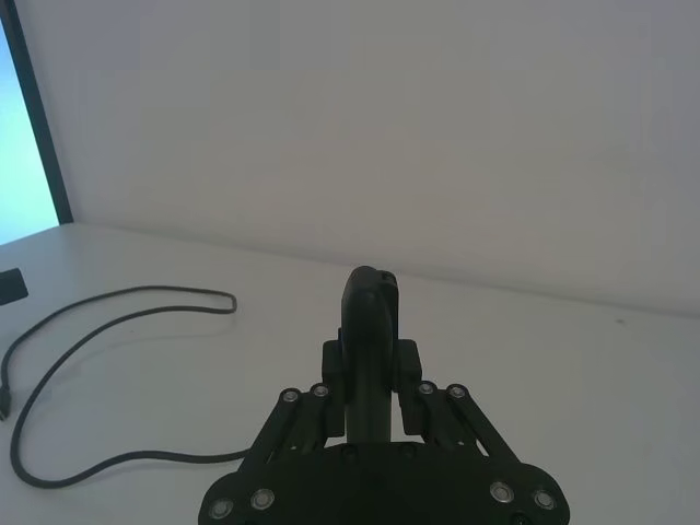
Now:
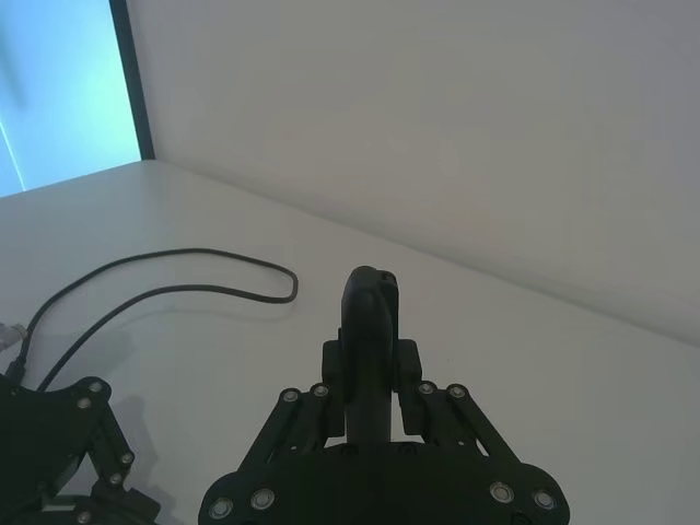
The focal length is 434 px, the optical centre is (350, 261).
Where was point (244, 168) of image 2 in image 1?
[167, 218]
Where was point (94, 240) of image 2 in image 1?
[37, 294]
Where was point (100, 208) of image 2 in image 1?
[32, 268]
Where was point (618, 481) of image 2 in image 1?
[487, 380]
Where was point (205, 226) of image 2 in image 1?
[141, 270]
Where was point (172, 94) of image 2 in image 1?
[89, 160]
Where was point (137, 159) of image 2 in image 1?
[53, 224]
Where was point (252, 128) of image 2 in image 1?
[172, 182]
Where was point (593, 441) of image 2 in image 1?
[470, 361]
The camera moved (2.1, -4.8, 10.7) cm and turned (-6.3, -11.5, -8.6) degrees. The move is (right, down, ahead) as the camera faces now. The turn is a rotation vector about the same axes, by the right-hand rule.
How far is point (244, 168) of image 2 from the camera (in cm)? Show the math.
In image 1: (167, 218)
Lens distortion: small
Without the rotation = (167, 218) rotated by (6.3, 11.5, 8.6) degrees = (271, 153)
Shift in x = 271 - 244 = 27 px
Pixels from centre = 271 - 350 = -79 px
Depth = (focal length × move right - pixels from centre × move ahead) / shift = (434 × 2.1 - (-79) × 10.7) / 27 = (911.4 - (-845.3)) / 27 = 1756.7 / 27 = 65.1 cm
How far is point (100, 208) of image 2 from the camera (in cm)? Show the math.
In image 1: (32, 268)
Lens distortion: small
Without the rotation = (32, 268) rotated by (6.3, 11.5, 8.6) degrees = (153, 185)
Shift in x = 153 - 100 = 53 px
Pixels from centre = 153 - 350 = -197 px
Depth = (focal length × move right - pixels from centre × move ahead) / shift = (434 × 2.1 - (-197) × 10.7) / 53 = (911.4 - (-2107.9)) / 53 = 3019.3 / 53 = 57.0 cm
